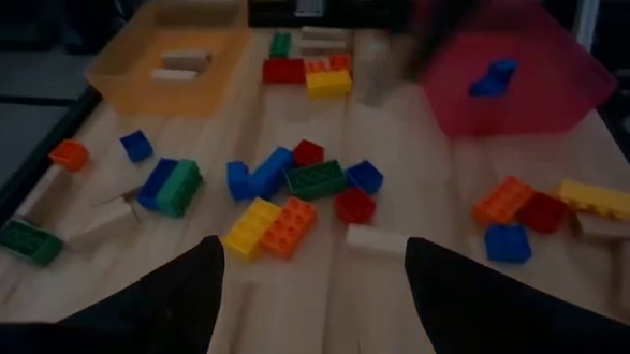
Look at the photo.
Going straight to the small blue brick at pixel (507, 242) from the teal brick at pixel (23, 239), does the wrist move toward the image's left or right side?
Right
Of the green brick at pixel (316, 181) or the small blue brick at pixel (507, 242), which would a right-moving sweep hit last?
The small blue brick
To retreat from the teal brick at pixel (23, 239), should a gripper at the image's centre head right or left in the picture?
Right
